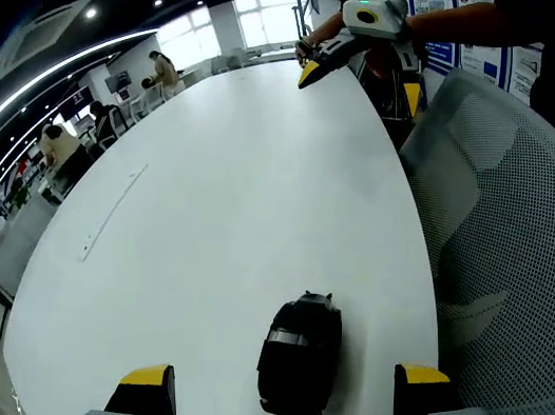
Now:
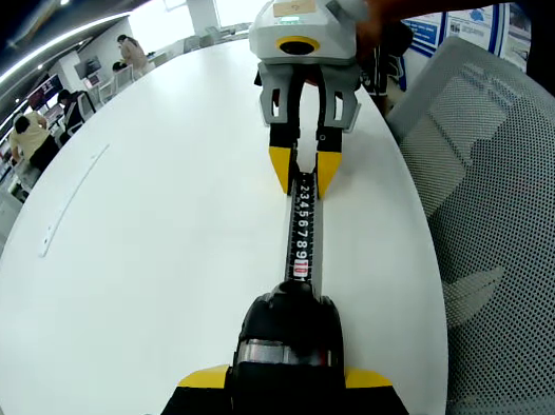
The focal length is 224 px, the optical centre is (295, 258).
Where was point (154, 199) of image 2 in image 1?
[195, 221]
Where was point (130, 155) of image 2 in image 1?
[169, 177]
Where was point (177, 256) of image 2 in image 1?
[217, 271]
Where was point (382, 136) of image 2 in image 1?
[394, 169]
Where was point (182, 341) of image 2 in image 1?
[217, 339]
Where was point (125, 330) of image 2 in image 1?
[165, 329]
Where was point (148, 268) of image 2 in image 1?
[190, 279]
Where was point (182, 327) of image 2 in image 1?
[218, 327]
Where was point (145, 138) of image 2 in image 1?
[182, 163]
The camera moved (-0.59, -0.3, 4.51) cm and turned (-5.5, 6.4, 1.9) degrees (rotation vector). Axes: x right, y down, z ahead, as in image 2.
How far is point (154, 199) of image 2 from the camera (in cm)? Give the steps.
Match in image 1: (195, 221)
Lens distortion: too large to triangulate
Depth by eye ≈ 23.0 cm
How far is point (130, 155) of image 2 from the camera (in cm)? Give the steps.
Match in image 1: (169, 177)
Lens distortion: too large to triangulate
Depth by eye ≈ 29.2 cm
